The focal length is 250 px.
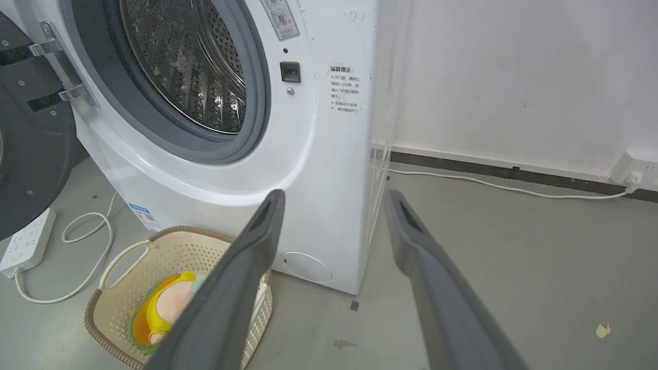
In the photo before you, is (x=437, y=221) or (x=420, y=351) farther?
(x=437, y=221)

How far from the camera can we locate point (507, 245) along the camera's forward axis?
2.074ft

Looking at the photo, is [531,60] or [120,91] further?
[531,60]

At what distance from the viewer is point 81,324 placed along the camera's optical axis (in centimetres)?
54.6

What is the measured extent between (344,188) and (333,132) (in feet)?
0.277

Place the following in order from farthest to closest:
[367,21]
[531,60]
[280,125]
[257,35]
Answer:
1. [531,60]
2. [280,125]
3. [257,35]
4. [367,21]

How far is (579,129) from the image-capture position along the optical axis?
645mm

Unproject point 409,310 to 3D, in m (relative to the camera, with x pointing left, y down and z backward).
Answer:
(-0.180, 0.275, -0.536)

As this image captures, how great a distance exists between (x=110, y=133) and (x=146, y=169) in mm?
93

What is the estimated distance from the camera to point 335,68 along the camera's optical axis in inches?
9.58

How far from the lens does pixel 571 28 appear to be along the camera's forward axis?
20.79 inches

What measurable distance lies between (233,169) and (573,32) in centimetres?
78.7

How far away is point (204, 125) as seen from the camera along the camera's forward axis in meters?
0.512

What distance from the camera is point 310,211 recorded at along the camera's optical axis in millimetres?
396

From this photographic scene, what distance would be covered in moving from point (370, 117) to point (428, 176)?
2.154 ft

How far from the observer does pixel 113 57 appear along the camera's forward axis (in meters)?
0.413

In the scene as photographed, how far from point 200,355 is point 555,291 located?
753mm

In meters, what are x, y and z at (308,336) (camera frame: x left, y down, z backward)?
(0.036, 0.316, -0.513)

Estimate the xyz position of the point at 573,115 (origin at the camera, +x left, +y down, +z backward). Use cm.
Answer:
(-64.7, -17.6, -63.1)

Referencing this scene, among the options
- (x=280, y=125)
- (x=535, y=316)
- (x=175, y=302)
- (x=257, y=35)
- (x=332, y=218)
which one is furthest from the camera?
(x=535, y=316)

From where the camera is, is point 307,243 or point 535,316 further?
point 535,316

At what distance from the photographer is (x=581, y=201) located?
71.1cm

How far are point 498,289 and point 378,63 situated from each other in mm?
584
